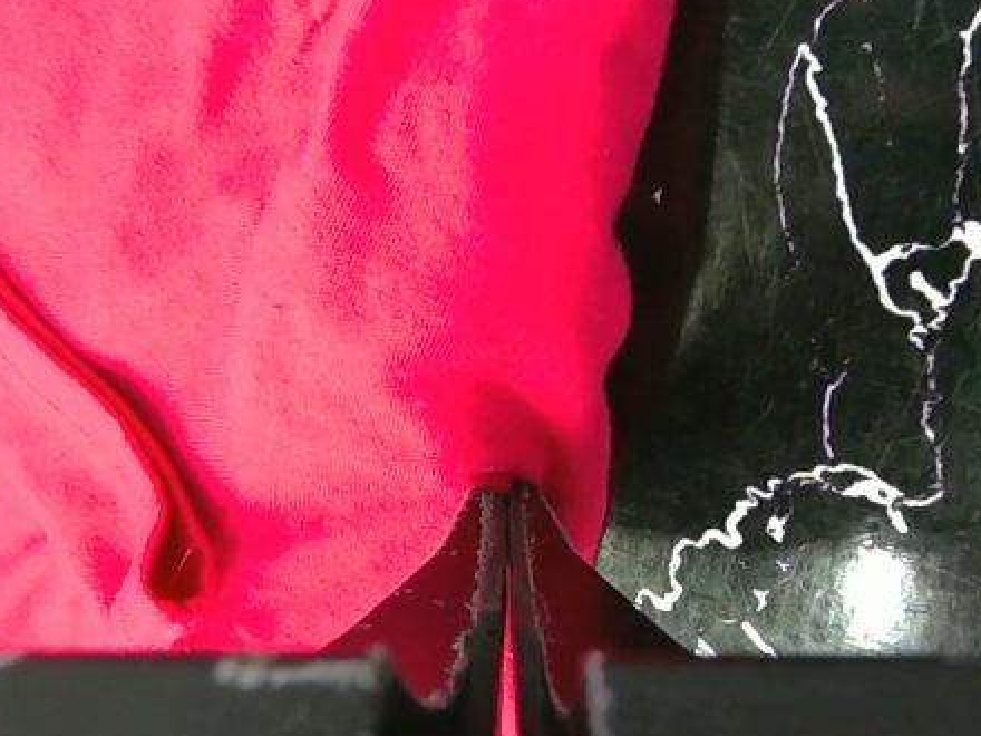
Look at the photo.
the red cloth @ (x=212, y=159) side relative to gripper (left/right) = Left
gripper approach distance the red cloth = 44 mm
